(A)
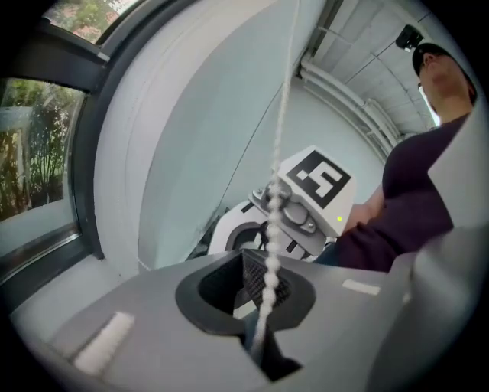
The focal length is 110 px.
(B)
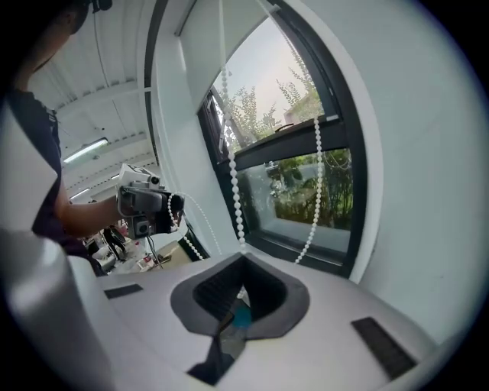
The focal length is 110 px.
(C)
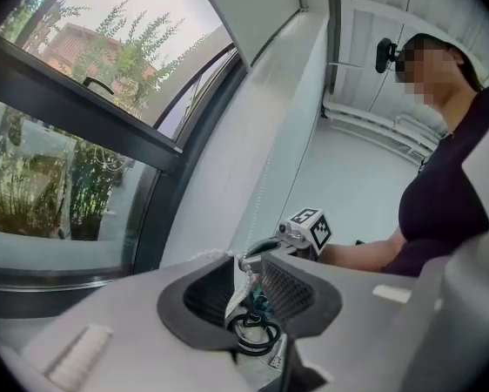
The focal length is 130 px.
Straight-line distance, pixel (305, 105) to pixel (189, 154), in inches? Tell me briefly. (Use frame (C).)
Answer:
23.9 inches
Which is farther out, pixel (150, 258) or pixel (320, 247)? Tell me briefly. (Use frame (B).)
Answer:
The farther one is pixel (150, 258).
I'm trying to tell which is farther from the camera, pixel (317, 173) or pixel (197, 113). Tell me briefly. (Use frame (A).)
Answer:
I'd go with pixel (197, 113).
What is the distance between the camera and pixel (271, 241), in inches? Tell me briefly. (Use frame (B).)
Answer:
It's about 31.9 inches away.
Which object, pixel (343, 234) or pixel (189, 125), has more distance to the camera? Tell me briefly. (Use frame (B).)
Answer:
Pixel (189, 125), by depth.
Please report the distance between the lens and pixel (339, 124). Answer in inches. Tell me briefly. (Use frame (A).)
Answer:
I'd estimate 55.1 inches.
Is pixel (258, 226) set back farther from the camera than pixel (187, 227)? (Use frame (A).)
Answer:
no
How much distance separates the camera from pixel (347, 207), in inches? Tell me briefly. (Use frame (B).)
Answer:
Its depth is about 17.9 inches.
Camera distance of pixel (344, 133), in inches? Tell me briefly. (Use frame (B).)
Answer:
9.0 inches or so.
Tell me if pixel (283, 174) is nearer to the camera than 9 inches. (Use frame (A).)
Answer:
yes
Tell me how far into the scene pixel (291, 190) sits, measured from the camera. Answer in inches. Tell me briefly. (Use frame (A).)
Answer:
4.2 inches.
